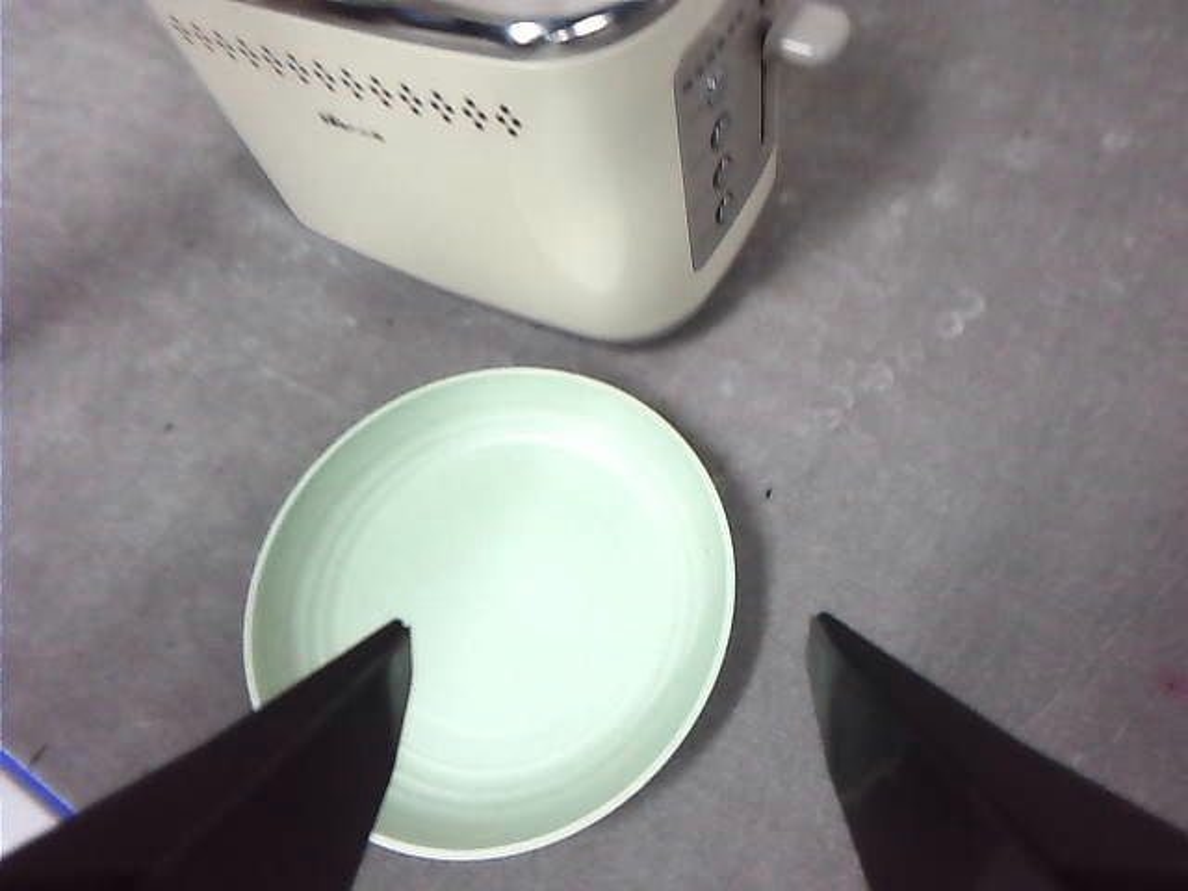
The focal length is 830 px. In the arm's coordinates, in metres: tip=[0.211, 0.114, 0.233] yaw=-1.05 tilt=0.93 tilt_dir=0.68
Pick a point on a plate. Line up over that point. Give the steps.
Plate: pixel (492, 602)
Where the gripper would land: (729, 826)
Offset right in the image ≈ -0.091 m
Offset up in the image ≈ 0.086 m
Image right, in the arm's axes = (cos(yaw), sin(yaw)) = (cos(-1.05), sin(-1.05)) = (0.498, -0.867)
Image up, in the arm's axes = (-sin(yaw), cos(yaw)) = (0.867, 0.498)
Move = offset right × image right + offset up × image up = -0.091 × (0.498, -0.867) + 0.086 × (0.867, 0.498) = (0.029, 0.122) m
Target = tip + move = (0.211, 0.114) + (0.029, 0.122) = (0.240, 0.236) m
Distance to move = √(0.029² + 0.122²) = 0.125 m
Lined up before the move (within 0.02 m)? 0.125 ≥ 0.02, so no
